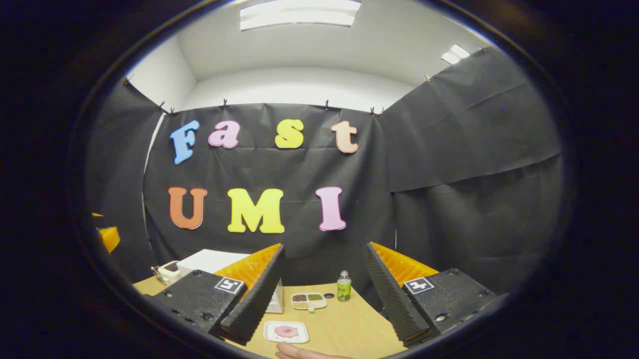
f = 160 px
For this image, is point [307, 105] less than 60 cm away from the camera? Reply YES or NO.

NO

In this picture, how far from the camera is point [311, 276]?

81.6 cm

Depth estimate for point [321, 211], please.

91.3 cm

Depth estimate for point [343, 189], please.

95.2 cm

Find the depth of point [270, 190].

90.7 cm

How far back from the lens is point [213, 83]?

97.8 cm

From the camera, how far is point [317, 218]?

90.1 cm

